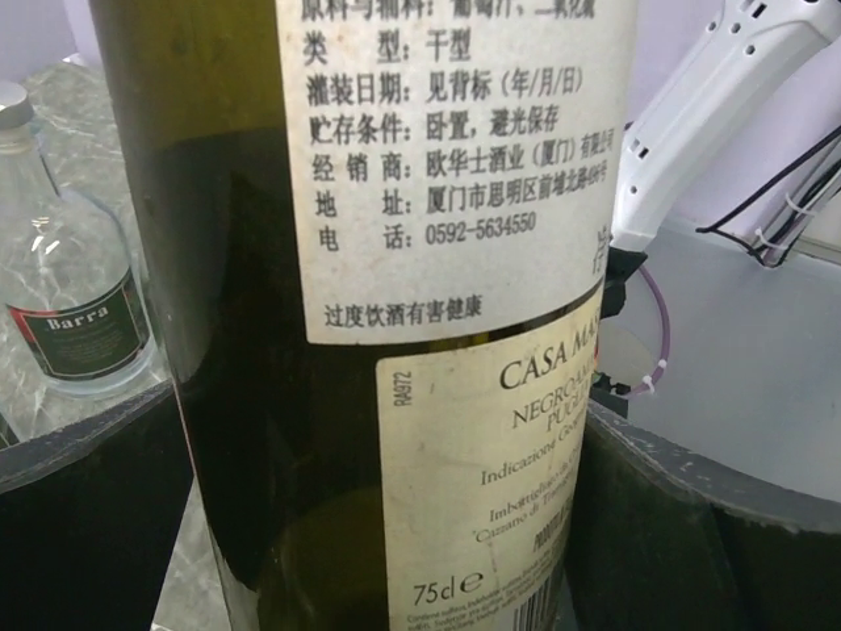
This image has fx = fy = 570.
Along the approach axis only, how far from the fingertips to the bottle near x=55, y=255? 18.2 centimetres
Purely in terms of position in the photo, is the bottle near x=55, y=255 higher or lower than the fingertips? higher
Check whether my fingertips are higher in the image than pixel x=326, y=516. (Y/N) Y
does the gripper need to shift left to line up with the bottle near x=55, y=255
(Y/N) Y
